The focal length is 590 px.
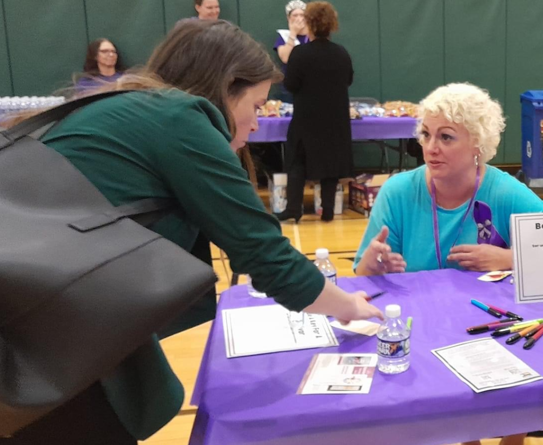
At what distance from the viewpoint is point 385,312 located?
49.9 inches

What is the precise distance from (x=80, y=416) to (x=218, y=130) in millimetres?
548

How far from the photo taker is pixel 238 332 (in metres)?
1.40

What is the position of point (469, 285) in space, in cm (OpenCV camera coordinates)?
(55, 17, 163)

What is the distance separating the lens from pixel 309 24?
469cm

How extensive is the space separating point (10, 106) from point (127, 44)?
2078mm

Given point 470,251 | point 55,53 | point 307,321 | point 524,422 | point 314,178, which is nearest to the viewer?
point 524,422

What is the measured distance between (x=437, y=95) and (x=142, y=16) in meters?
5.27

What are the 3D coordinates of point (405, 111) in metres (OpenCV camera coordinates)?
(1.25, -1.04, 5.49)

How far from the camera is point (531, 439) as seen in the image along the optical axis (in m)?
1.97

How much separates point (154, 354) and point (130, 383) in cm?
7

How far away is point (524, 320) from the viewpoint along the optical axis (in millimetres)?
1384

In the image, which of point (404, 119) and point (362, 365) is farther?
point (404, 119)

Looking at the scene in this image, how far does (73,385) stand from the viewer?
776mm

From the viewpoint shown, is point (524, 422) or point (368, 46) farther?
point (368, 46)

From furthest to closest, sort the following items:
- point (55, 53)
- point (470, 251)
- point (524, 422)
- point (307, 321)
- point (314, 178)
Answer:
point (55, 53) → point (314, 178) → point (470, 251) → point (307, 321) → point (524, 422)

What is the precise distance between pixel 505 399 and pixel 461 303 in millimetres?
434

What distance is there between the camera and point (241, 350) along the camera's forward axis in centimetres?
130

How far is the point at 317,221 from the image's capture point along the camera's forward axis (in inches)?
203

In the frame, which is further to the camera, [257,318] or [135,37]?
[135,37]

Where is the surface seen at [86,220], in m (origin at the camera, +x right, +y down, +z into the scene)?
(-0.27, 0.00, 0.85)

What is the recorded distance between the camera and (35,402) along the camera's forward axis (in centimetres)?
75

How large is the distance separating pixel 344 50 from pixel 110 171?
164 inches
